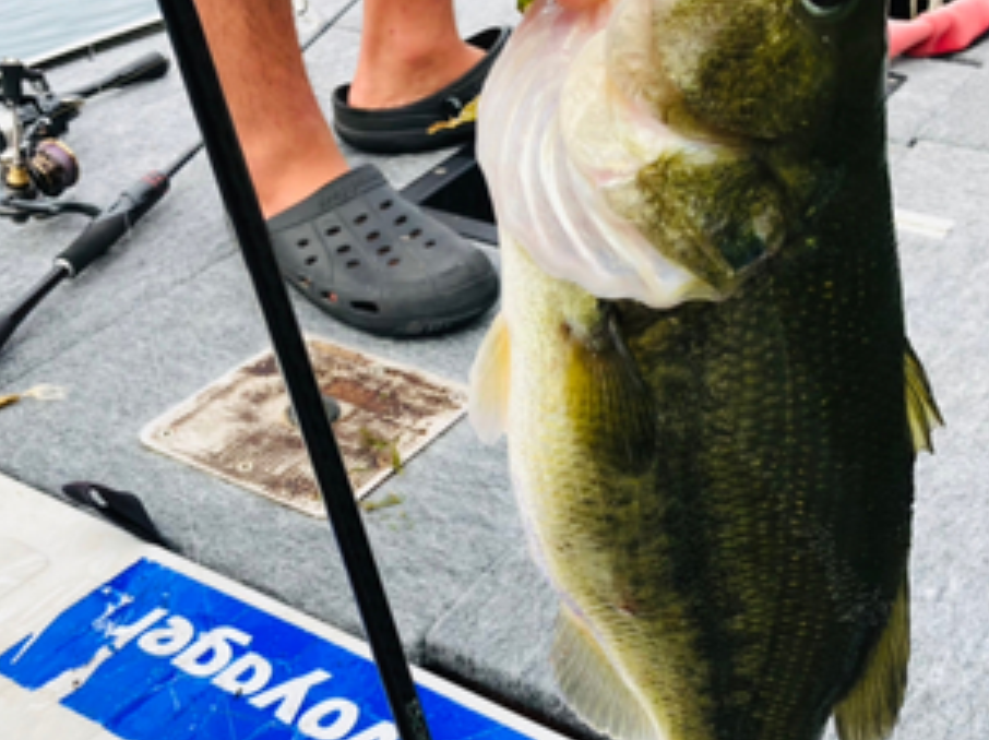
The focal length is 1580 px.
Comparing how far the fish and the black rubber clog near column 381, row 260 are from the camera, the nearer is the fish.
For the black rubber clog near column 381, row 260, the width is 0.11 m.
